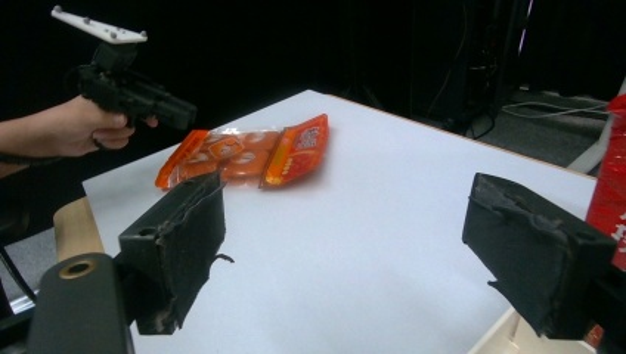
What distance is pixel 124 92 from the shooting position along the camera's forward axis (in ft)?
1.278

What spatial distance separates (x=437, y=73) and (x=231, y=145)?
1.284 m

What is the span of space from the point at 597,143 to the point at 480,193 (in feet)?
5.928

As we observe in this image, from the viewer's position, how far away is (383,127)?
0.562 m

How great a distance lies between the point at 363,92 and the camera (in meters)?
1.696

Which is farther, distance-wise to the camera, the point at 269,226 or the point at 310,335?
the point at 269,226

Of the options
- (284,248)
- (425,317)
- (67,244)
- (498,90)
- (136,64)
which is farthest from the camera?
(498,90)

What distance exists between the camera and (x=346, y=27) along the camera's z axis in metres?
1.531

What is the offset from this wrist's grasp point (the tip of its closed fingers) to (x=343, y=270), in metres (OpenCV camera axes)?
(0.023, 0.089, 0.214)

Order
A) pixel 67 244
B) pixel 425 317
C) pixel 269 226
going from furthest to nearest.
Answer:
pixel 67 244
pixel 269 226
pixel 425 317

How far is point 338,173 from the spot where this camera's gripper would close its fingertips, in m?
0.357

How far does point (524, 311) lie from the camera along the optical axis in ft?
0.244

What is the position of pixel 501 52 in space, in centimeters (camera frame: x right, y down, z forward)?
(83.4, -54.8, 140.5)

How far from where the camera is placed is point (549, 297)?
0.067m

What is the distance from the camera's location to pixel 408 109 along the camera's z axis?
1.655m

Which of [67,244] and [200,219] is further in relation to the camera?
[67,244]

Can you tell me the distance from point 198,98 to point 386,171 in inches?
39.71

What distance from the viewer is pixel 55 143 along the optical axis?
1.337 ft

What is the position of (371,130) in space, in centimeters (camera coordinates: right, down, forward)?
(10.3, -8.0, 55.9)

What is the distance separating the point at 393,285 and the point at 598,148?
1.614 metres

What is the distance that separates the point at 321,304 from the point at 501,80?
63.39 inches

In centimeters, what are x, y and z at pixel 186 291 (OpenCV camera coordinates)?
(-2.9, 2.7, 7.4)

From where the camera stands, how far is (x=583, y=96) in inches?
70.68

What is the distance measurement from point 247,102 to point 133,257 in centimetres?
141.3

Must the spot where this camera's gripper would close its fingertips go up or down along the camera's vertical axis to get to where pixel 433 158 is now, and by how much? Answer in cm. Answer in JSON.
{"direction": "up", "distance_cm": 3.3}

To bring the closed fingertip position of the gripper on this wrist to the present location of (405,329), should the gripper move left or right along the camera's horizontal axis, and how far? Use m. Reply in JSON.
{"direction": "right", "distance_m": 0.069}

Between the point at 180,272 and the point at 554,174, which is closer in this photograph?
the point at 180,272
